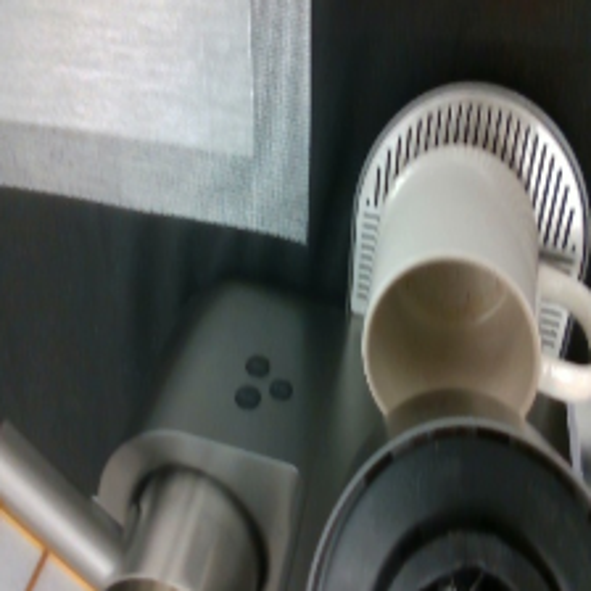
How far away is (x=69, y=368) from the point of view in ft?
1.945

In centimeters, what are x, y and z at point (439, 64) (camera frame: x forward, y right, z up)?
(41.2, 8.5, 9.8)

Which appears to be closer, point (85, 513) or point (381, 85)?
point (85, 513)

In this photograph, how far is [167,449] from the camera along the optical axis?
0.401 meters

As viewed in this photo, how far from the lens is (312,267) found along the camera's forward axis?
48.8 centimetres

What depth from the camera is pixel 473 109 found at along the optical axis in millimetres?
392

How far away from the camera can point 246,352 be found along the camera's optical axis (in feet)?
1.447

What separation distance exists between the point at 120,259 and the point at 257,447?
0.677 ft

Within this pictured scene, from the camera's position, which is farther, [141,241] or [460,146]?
[141,241]

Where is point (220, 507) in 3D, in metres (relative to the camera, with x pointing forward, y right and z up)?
(0.400, -0.052, -0.087)

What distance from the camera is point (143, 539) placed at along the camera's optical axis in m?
0.384

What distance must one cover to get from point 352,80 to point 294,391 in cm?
14.2

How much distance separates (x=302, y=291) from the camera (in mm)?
493

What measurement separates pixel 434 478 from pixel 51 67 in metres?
0.391

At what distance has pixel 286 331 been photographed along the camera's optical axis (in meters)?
0.457

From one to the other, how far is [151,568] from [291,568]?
85 millimetres

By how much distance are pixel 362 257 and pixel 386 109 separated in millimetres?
69

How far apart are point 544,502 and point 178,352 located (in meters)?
0.298

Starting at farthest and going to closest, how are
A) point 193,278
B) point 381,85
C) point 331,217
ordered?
point 193,278 → point 331,217 → point 381,85

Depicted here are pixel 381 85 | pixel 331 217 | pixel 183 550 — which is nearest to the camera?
pixel 183 550

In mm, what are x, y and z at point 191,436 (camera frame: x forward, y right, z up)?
(393, -69, -57)

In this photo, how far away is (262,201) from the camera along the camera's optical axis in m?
0.480
